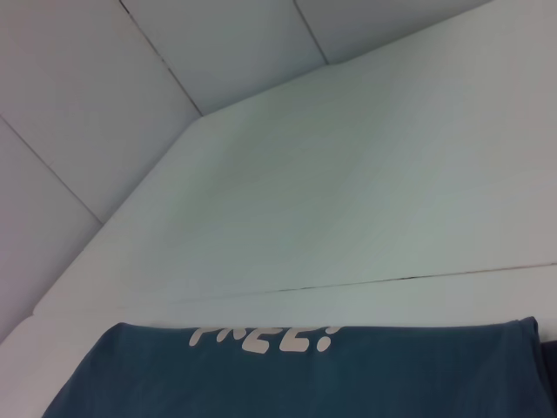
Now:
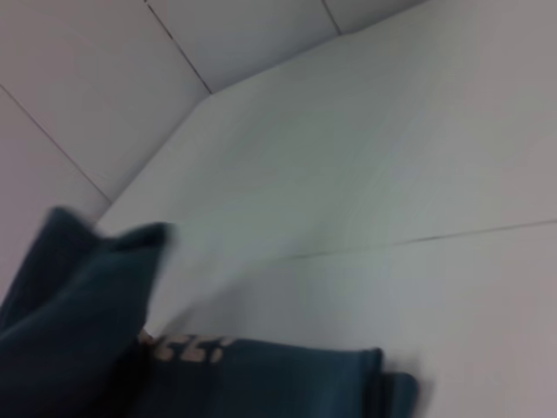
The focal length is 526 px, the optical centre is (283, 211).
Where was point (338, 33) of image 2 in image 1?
[326, 63]
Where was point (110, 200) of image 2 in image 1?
[102, 222]
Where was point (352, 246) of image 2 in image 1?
[336, 281]
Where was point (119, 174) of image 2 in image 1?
[111, 196]
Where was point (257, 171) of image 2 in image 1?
[246, 200]
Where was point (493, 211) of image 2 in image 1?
[468, 252]
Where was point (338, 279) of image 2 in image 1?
[323, 313]
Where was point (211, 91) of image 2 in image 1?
[201, 113]
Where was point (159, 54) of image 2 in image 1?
[151, 78]
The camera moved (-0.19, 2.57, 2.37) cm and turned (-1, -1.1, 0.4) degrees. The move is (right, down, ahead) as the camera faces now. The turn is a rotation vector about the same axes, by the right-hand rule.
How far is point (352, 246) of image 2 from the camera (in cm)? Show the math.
In image 1: (336, 281)
Lens distortion: small
Without the rotation = (336, 281) rotated by (1, 1.1, -0.4) degrees = (347, 271)
Shift in y = 271 - 246 = 25 px
Pixels from centre = 271 - 211 = 60 px
Depth = (focal length · move down - pixels from centre · move ahead) / shift = (526 · 2.57 - 60 · 2.37) / 25 = (1351.82 - 142.2) / 25 = 1209.62 / 25 = 48.4 cm
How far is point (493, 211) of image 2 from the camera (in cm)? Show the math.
In image 1: (468, 252)
Lens distortion: small
Without the rotation = (468, 252) rotated by (1, 1.1, -0.4) degrees = (479, 242)
Shift in y = 242 - 211 = 31 px
Pixels from centre = 242 - 211 = 31 px
Depth = (focal length · move down - pixels from centre · move ahead) / shift = (526 · 2.57 - 31 · 2.37) / 31 = (1351.82 - 73.47) / 31 = 1278.35 / 31 = 41.2 cm
